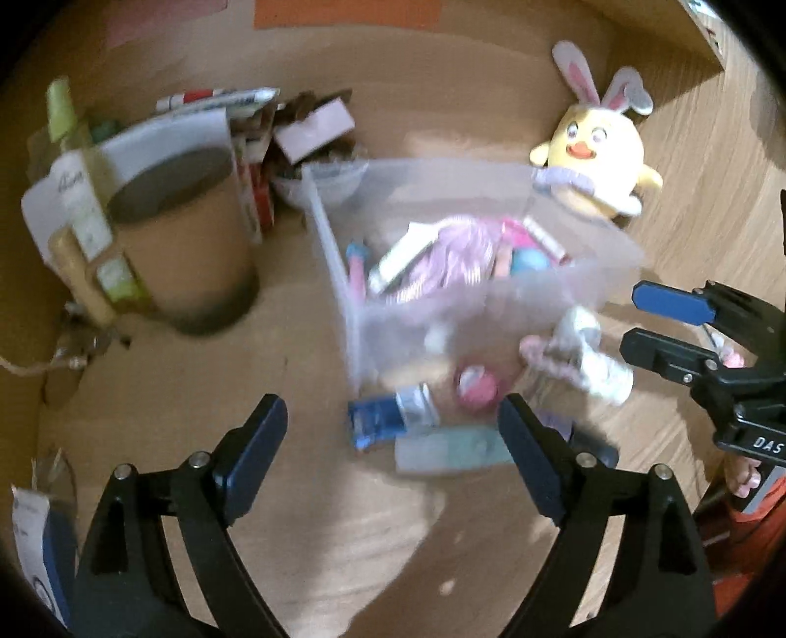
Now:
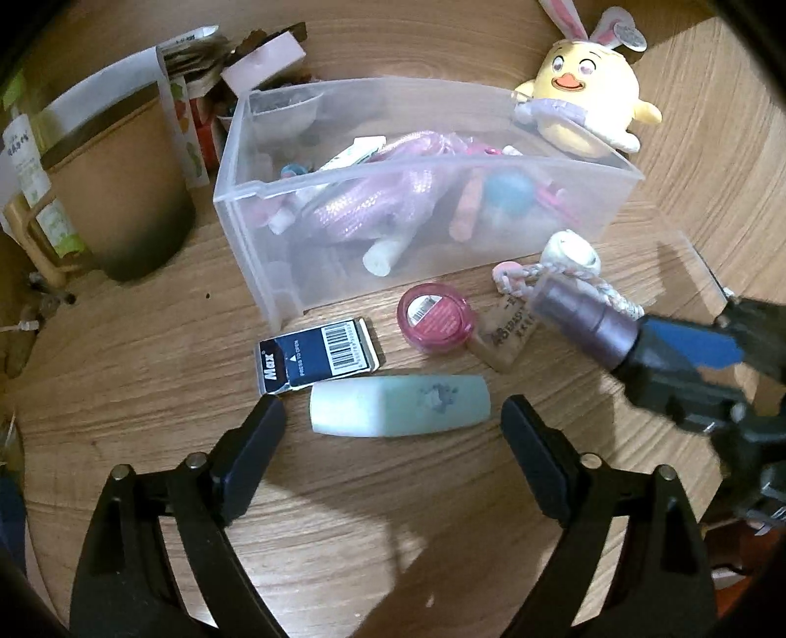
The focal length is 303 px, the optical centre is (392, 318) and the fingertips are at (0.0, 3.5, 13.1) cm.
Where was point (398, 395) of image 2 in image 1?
[457, 444]
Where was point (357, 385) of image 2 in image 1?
[428, 438]
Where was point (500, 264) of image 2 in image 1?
[524, 338]
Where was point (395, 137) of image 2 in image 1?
[437, 220]
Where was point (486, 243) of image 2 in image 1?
[513, 320]
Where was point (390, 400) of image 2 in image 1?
[452, 447]
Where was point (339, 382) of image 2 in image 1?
[414, 436]
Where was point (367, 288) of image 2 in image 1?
[425, 363]
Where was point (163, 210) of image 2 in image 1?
[233, 275]
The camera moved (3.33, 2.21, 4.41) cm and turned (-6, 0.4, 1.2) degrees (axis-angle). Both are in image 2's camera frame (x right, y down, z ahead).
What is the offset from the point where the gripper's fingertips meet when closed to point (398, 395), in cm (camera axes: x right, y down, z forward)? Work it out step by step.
In image 1: (457, 444)
Lens distortion: too large to triangulate
Depth by eye ≈ 11.2 cm
Right of the camera ≈ 0.2 cm
Down from the camera ≈ 3.0 cm
Offset = (right, down, depth) - fingertips = (0.2, 3.0, 11.2) - (0.0, 3.5, 13.1) = (0.2, -0.5, -1.9) cm
Between the fingers? yes
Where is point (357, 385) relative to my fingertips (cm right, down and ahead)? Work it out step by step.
In image 1: (428, 438)
Lens distortion: small
Without the rotation = (428, 438) rotated by (6, -0.4, -1.2) degrees = (427, 402)
Shift in x = 427 - 357 = 70 px
Pixels from centre = 427 - 392 = 35 px
Depth = (focal length * move right - pixels from centre * move ahead) / shift = (303 * 3.33 - 35 * 4.41) / 70 = (1008.99 - 154.35) / 70 = 854.64 / 70 = 12.2 cm
Right of the camera = (x - centre x) * depth / focal length = (357 - 392) * 12.2 / 303 = -1.4 cm
Down from the camera = (y - centre y) * depth / focal length = (385 - 318) * 12.2 / 303 = 2.7 cm
Offset = (right, down, depth) - fingertips = (-1.4, 2.7, 12.2) - (0.0, 3.5, 13.1) = (-1.4, -0.8, -0.9) cm
Between the fingers? yes
